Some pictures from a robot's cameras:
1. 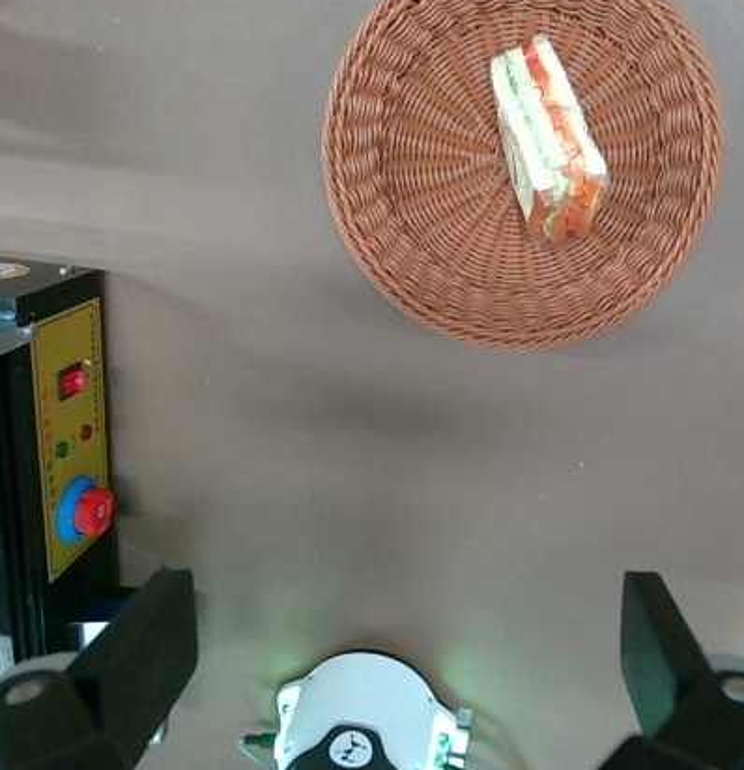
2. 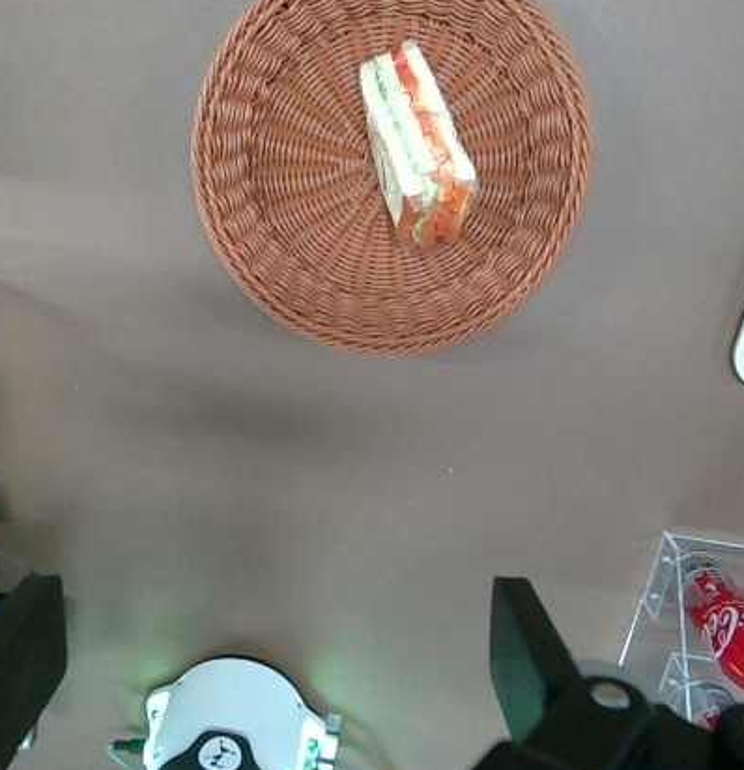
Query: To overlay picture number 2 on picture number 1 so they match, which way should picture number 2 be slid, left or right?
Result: Right
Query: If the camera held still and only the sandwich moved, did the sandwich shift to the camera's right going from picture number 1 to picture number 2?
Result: No
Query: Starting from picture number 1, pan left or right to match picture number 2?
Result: Right
